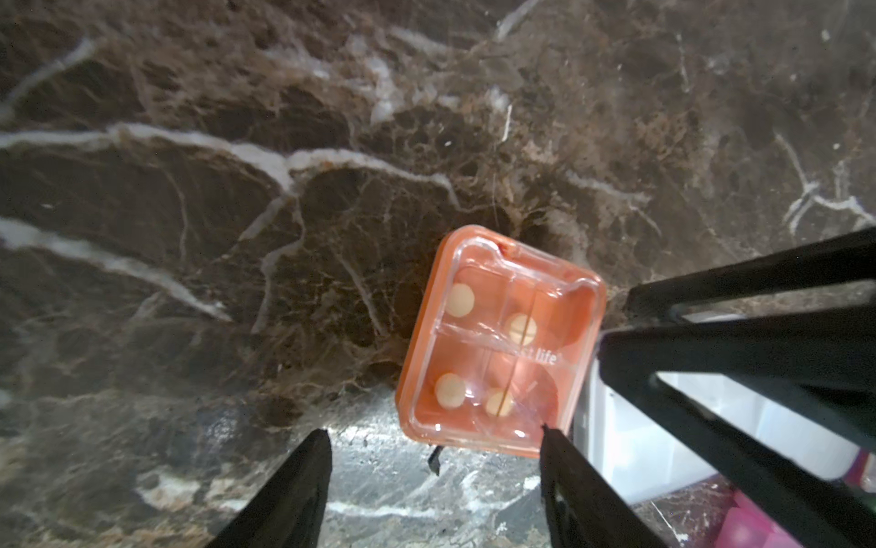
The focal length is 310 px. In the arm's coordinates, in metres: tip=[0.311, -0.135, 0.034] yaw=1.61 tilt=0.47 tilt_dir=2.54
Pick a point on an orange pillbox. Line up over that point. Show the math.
Orange pillbox: pixel (512, 309)
Spot straight below the gripper: (428, 435)
Error right in the picture ≈ 0.034 m
Error up in the picture ≈ 0.036 m
Picture right, in the arm's axes = (cos(yaw), sin(yaw)) = (cos(1.61), sin(1.61)) = (-0.039, 0.999)
Picture up, in the arm's axes = (-sin(yaw), cos(yaw)) = (-0.999, -0.039)
Move = error right × picture right + error up × picture up = 0.034 × (-0.039, 0.999) + 0.036 × (-0.999, -0.039) = (-0.037, 0.033) m
Target = tip + move = (0.311, -0.135) + (-0.037, 0.033) = (0.274, -0.102) m
Distance to move = √((-0.037)² + 0.033²) = 0.050 m
Lined up to begin with (within 0.02 m)? 0.050 ≥ 0.02, so no
